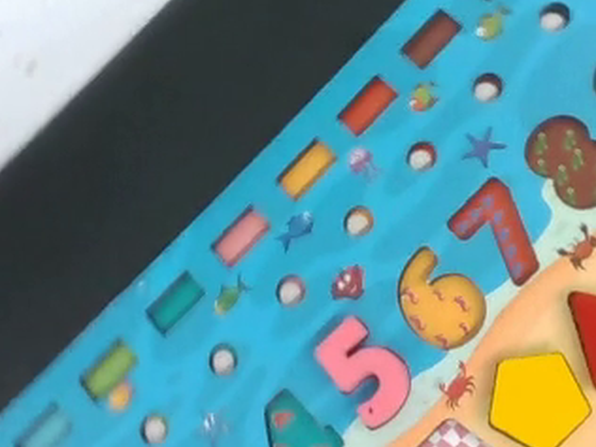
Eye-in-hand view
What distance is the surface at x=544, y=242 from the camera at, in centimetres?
42.4 cm

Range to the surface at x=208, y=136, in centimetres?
50.6 cm

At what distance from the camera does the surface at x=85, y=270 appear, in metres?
0.513 m

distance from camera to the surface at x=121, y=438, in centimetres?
48.5 cm

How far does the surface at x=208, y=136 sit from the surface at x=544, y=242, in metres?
0.161 m

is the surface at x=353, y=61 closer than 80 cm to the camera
yes

